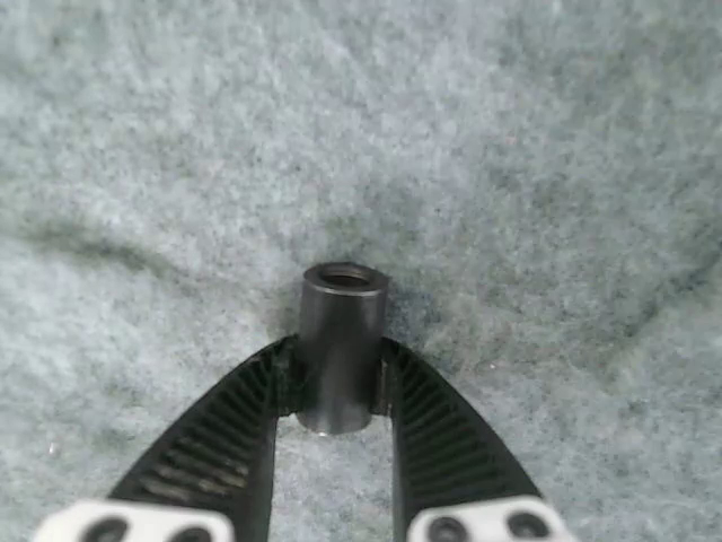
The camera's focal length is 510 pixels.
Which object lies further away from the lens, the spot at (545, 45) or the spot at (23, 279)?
The spot at (23, 279)
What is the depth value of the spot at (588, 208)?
11.1 centimetres
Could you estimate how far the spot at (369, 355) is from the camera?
11.0 centimetres
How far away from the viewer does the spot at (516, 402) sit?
12.9 centimetres
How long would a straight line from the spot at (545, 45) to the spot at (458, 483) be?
8.3 centimetres
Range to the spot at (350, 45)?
10.1 centimetres
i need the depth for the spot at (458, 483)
8.6 centimetres
